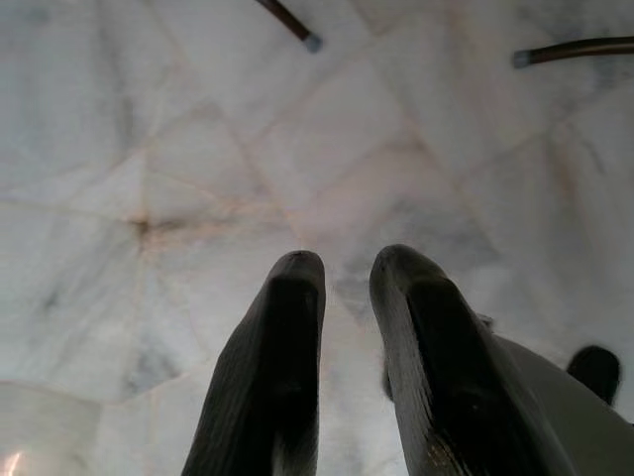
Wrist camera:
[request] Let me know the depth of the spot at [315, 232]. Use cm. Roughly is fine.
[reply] 67 cm
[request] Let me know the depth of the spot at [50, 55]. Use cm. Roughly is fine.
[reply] 80 cm
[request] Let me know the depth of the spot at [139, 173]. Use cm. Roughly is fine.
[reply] 73 cm
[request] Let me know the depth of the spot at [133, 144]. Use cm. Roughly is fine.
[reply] 75 cm
